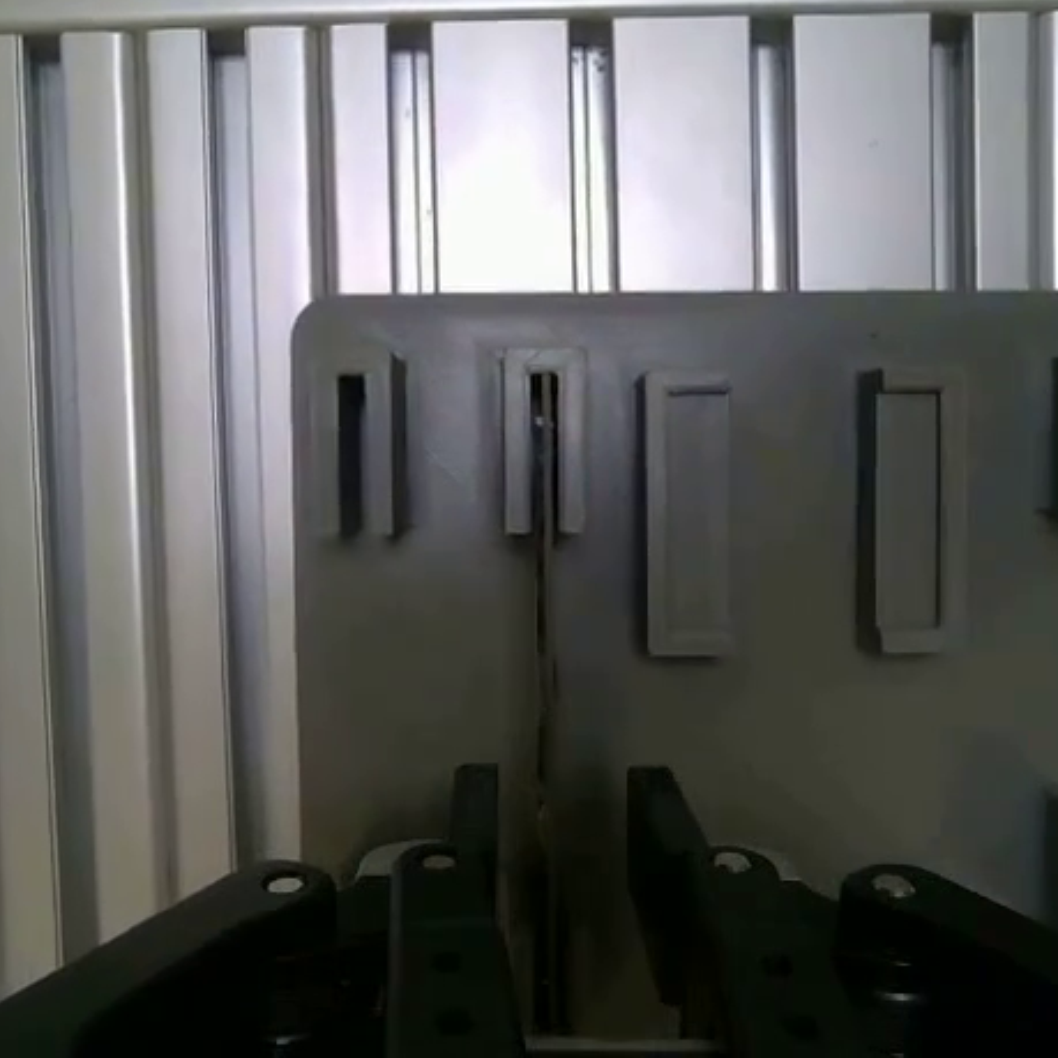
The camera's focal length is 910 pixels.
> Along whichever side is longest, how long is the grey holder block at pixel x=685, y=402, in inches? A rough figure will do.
about 2 in
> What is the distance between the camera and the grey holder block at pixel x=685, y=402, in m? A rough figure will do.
about 0.19 m
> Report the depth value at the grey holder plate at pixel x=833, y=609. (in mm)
about 192 mm
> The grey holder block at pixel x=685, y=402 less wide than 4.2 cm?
yes
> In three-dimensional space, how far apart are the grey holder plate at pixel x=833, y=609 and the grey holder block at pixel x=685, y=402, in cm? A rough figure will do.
about 5 cm
